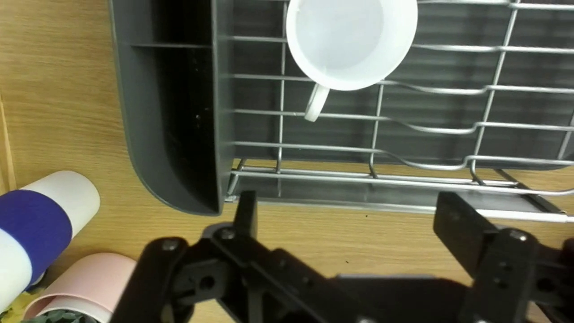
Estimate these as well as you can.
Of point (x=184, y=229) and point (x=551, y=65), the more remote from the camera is point (x=184, y=229).
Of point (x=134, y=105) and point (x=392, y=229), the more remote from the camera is point (x=392, y=229).
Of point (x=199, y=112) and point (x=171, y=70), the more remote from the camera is point (x=199, y=112).
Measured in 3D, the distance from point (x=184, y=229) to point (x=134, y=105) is 24.6cm.
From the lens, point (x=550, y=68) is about 27.7cm away.
